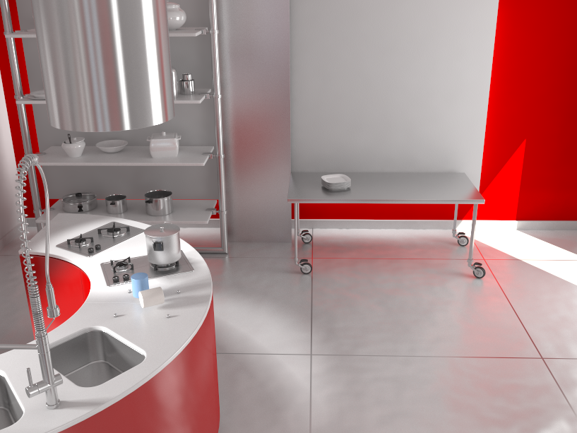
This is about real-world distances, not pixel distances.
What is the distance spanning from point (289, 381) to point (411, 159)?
2.54 m

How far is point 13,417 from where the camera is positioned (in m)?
2.52

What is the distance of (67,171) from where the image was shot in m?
5.76

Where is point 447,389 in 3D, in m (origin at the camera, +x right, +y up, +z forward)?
(0.96, -1.04, 3.79)

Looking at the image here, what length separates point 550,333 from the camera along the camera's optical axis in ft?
14.3

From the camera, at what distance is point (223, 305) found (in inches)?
188

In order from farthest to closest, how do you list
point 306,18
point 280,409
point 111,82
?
point 306,18 → point 280,409 → point 111,82

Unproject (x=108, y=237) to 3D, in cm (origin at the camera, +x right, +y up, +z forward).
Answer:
(-108, -13, 375)

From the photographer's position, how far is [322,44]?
5.26m

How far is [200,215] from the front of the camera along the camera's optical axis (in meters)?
5.39

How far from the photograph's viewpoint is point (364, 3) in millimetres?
5133

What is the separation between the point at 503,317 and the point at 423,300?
59 cm

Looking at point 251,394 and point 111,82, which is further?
point 251,394

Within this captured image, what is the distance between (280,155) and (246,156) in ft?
0.99

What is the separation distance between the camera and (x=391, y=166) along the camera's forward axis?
5.63 meters

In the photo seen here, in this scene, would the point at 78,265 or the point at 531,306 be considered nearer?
the point at 78,265

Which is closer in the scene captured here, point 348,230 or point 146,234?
point 146,234

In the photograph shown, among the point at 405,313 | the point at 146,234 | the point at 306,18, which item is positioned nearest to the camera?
the point at 146,234

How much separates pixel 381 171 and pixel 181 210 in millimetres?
1826

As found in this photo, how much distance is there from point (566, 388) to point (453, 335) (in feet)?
2.61

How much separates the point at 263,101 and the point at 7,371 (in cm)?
343

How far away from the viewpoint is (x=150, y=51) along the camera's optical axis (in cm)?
301

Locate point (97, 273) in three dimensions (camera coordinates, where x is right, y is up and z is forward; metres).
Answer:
(-1.02, -0.30, 3.32)
